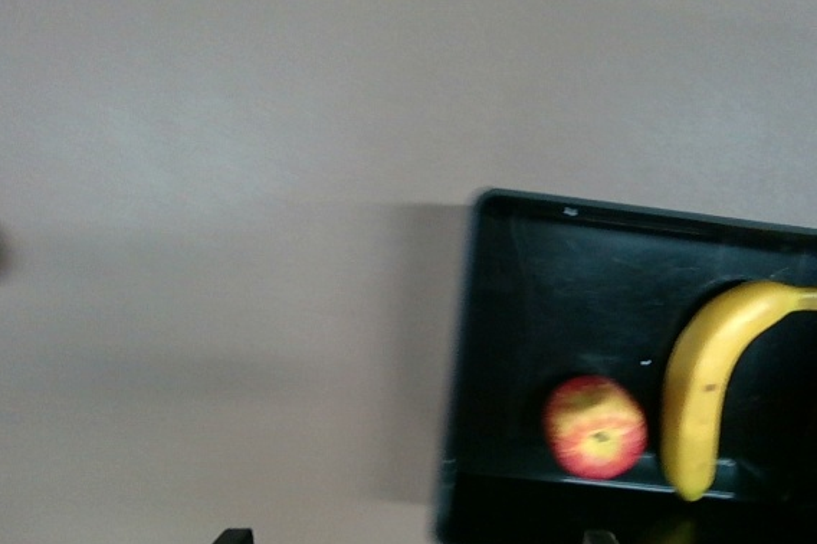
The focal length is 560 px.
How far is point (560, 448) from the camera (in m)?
0.400
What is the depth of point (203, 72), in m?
0.402
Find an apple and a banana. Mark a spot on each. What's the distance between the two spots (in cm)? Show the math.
Apple: at (594, 422), depth ≈ 39.2 cm
Banana: at (712, 343), depth ≈ 41.2 cm
Offset across the image ≈ 10.8 cm
Depth offset = 41.2 − 39.2 = 2.0 cm
Distance = √(offset across the image² + depth offset²) = √(10.8² + 2.0²) = 11.0 cm
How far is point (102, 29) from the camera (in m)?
0.395
